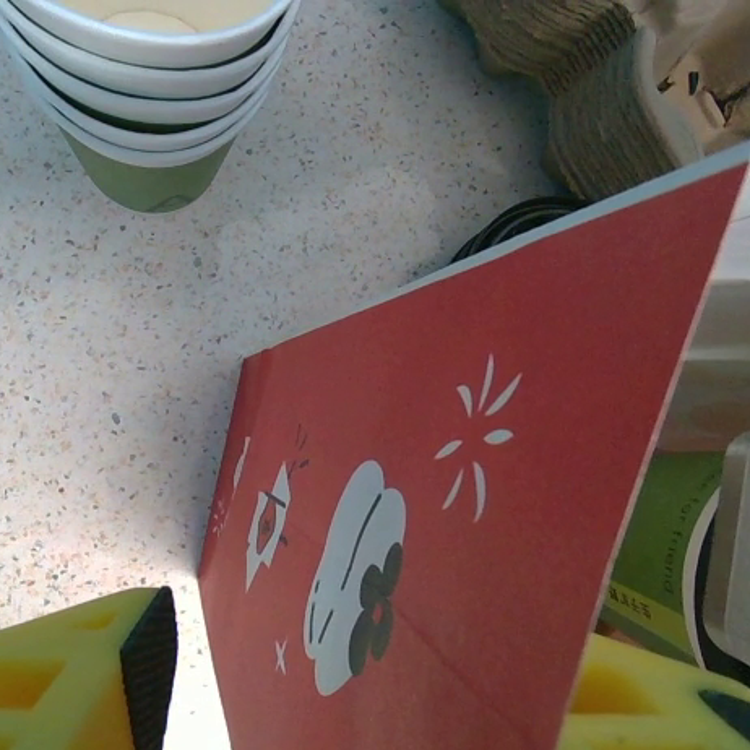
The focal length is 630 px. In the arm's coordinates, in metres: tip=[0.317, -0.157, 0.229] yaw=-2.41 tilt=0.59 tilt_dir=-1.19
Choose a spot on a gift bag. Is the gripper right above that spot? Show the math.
Gift bag: at (435, 453)
Going straight down, the gripper lands at: (197, 492)
Error right in the picture: about 0.016 m
Error up in the picture: about 0.025 m
Picture right, in the arm's axes = (cos(yaw), sin(yaw)) = (cos(-2.41), sin(-2.41)) = (-0.744, -0.668)
Picture up, in the arm's axes = (-sin(yaw), cos(yaw)) = (0.668, -0.744)
Move = error right * picture right + error up * picture up = 0.016 * (-0.744, -0.668) + 0.025 * (0.668, -0.744) = (0.005, -0.029) m
New position = tip + move = (0.317, -0.157) + (0.005, -0.029) = (0.322, -0.186) m
Length of the move = sqrt(0.005^2 + (-0.029)^2) = 0.029 m
Lined up (within 0.02 m)? 0.029 >= 0.02, so no
